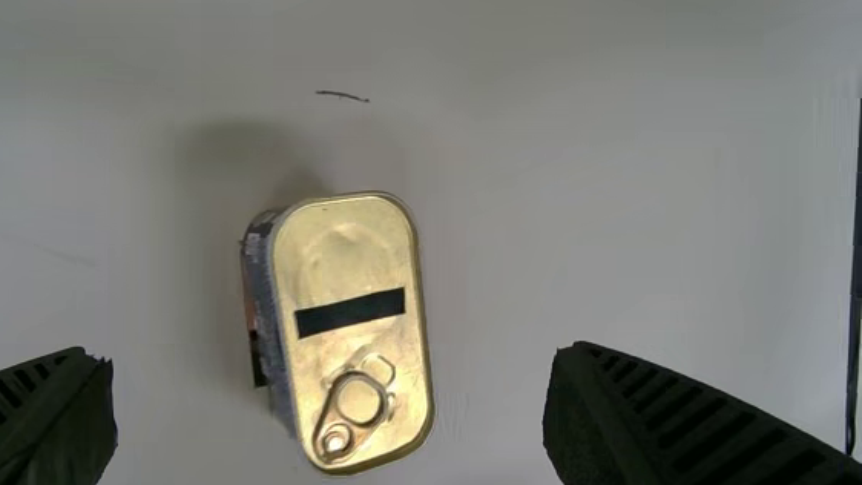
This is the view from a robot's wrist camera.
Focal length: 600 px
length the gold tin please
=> 9.5cm
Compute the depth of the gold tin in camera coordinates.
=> 19.9cm
